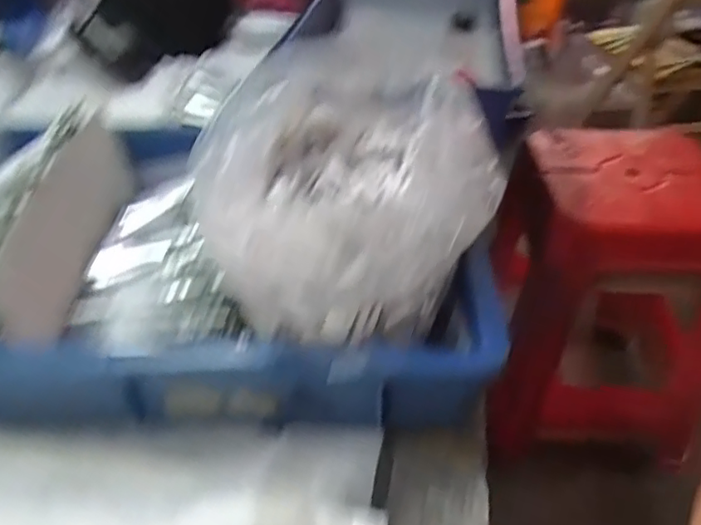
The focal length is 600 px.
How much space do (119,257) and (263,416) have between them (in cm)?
18.0

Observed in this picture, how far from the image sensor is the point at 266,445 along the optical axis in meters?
0.356

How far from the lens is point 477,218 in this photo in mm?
362

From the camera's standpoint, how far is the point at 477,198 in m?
0.369

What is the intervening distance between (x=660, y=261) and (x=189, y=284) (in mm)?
667

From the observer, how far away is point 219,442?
0.357 meters

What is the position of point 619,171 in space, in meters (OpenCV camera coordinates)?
(0.405, -0.137, 0.910)

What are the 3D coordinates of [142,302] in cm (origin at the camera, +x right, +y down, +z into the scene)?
(-14.1, 2.7, 40.9)

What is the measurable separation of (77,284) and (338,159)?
0.654 feet

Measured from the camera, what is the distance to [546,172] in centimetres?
92.4

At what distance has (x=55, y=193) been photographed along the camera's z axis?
0.434m

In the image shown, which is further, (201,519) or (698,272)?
(698,272)

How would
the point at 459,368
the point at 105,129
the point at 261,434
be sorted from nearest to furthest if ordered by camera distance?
the point at 459,368 → the point at 261,434 → the point at 105,129

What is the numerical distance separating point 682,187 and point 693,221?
0.288ft

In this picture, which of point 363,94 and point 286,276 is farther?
point 363,94

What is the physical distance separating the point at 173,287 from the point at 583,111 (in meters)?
2.093

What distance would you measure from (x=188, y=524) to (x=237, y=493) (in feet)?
0.096

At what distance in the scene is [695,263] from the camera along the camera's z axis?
0.821m

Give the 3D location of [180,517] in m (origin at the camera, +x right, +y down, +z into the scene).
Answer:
(-0.091, 0.137, 0.324)

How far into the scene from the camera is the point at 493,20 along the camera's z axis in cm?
95.9

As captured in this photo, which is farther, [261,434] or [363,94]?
[363,94]

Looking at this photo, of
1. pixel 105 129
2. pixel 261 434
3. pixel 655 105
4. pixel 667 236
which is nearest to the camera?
pixel 261 434

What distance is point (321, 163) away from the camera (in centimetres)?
43.8
